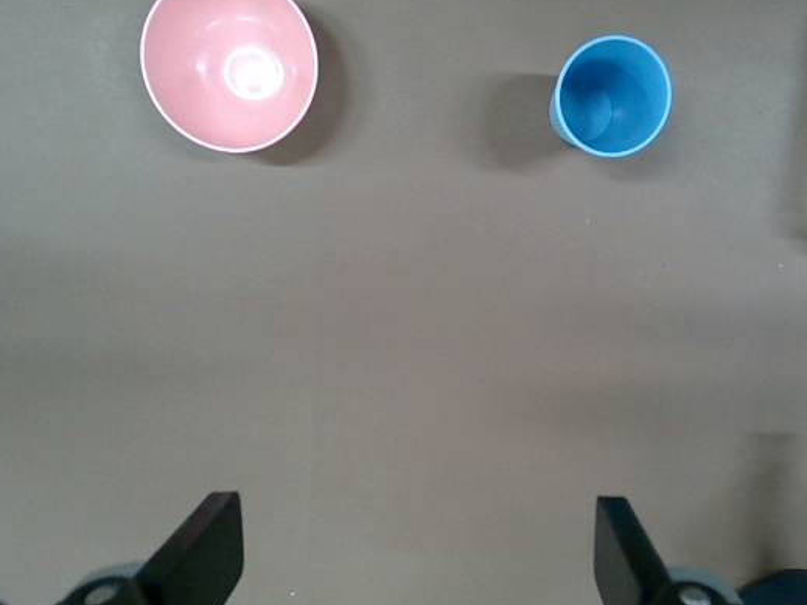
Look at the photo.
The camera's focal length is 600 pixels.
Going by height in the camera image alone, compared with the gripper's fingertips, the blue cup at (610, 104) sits higher.
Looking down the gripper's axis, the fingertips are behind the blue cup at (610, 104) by 14.8 inches.
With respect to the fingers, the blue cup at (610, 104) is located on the right.
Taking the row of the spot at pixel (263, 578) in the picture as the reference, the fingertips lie above it.
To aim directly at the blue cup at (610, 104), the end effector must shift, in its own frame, up.
